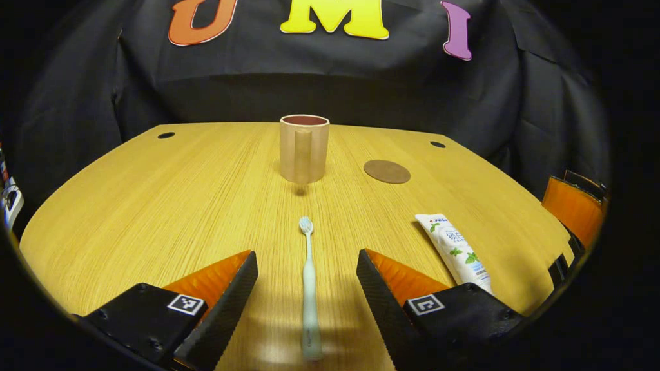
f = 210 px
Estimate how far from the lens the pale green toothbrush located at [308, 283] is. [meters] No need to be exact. about 0.17 meters
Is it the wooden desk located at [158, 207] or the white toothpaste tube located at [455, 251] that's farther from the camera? the wooden desk
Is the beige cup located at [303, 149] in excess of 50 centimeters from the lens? no
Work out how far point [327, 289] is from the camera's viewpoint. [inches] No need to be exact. about 7 inches
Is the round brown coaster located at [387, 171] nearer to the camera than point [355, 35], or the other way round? the round brown coaster located at [387, 171]
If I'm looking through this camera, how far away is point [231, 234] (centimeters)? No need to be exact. about 21 centimeters
